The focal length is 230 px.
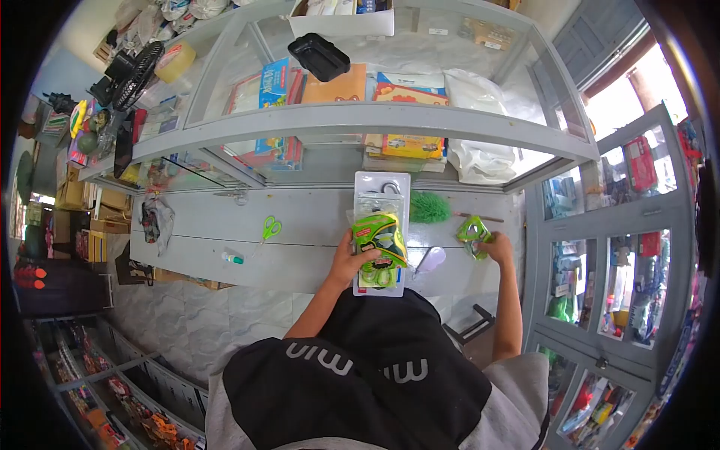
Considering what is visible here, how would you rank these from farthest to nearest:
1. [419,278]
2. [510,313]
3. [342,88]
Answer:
[419,278], [342,88], [510,313]

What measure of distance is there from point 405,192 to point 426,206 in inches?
6.61

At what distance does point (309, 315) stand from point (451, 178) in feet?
1.668

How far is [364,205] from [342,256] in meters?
0.100

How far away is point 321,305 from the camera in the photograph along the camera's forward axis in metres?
0.383

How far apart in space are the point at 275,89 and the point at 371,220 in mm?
447

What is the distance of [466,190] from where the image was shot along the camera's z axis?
2.014 feet

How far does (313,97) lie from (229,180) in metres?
0.373

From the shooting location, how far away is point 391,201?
16.38 inches

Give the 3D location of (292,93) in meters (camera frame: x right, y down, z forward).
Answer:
(-0.195, -0.348, 0.549)

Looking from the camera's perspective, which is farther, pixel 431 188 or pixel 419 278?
pixel 419 278

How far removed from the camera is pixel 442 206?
0.570 metres

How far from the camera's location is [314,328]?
14.80 inches

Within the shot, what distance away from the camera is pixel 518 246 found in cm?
141.0

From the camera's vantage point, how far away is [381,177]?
0.422m

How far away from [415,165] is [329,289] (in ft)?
1.260

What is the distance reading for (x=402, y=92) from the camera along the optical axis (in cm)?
58.6

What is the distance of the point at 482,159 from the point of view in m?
0.590

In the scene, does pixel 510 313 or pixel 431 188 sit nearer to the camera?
pixel 510 313

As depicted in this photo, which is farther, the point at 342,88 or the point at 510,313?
the point at 342,88

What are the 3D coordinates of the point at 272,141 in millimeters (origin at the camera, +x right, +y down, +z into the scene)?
(-208, -178, 484)

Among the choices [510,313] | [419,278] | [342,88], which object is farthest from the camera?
[419,278]

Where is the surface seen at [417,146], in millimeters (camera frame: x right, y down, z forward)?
(138, -183, 554)
